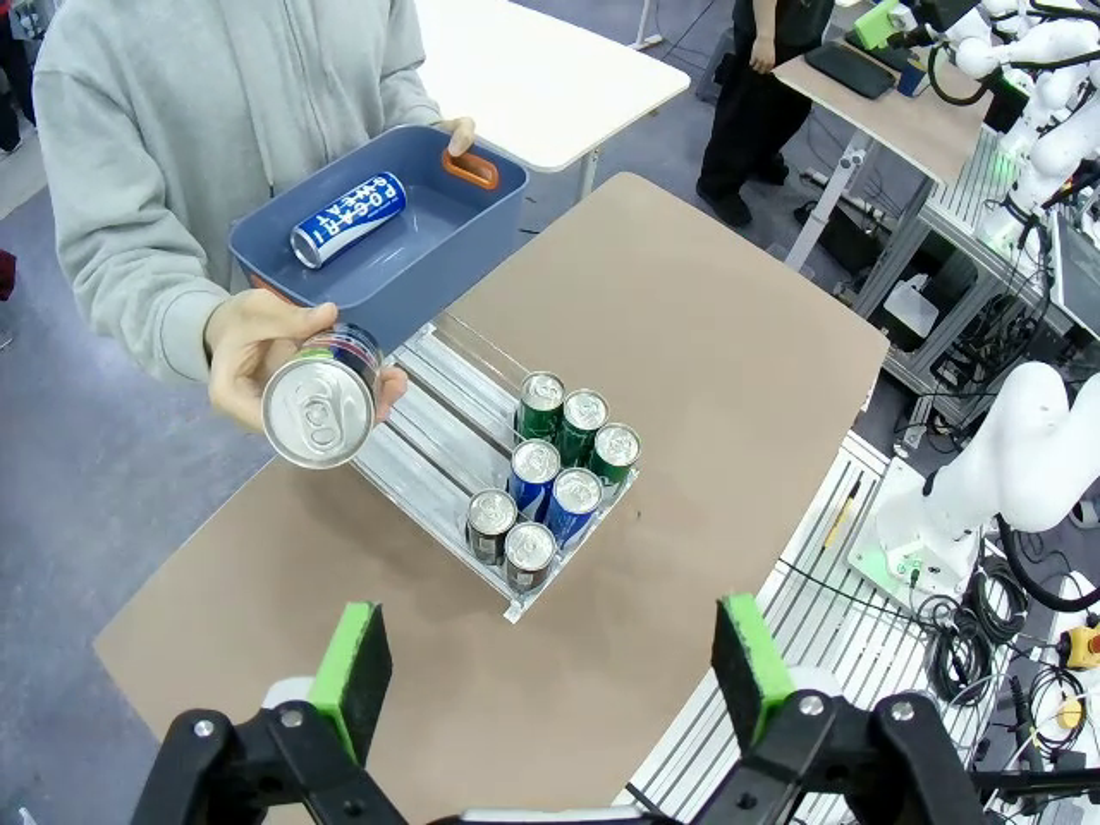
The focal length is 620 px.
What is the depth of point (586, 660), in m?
0.685
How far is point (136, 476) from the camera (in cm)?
158.1
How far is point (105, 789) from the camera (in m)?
1.117
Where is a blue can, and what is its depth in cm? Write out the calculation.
Location: (537, 463)
Endpoints: (510, 472), (551, 484)
Apparent size = sqrt((551 - 510)^2 + (484 - 472)^2) = 43 px
Physical size ≈ 4.5 cm
Depth = focal length * physical size / apparent size = 620 * 4.5 / 43 = 64.9 cm
